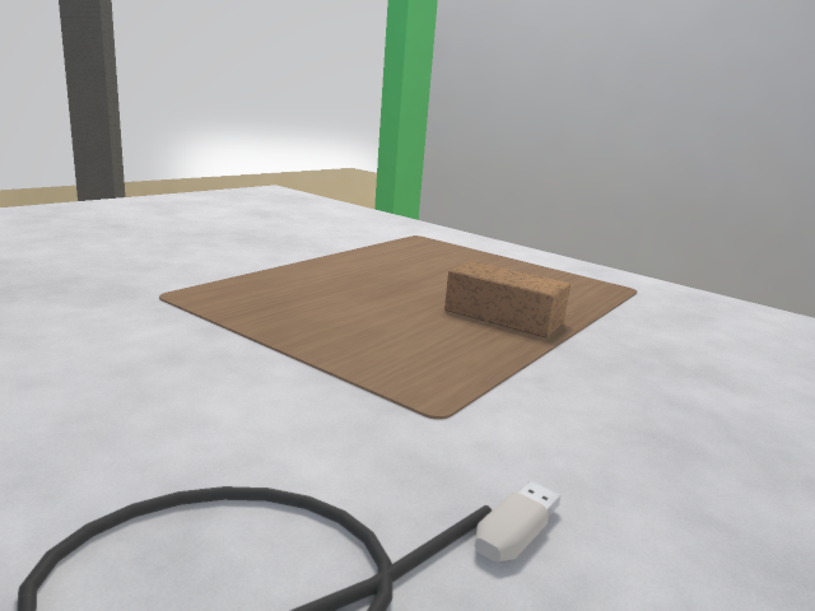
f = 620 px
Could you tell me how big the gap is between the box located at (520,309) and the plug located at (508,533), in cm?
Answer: 15.6
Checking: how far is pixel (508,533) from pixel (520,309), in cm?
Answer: 19.5
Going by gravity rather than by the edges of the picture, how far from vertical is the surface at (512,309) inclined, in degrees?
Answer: 0
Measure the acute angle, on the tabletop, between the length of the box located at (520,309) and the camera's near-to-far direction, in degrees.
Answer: 60
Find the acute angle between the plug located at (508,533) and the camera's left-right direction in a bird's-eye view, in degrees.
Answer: 52
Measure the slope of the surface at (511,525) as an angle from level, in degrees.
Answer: 1
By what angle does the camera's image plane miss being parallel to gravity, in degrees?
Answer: 19
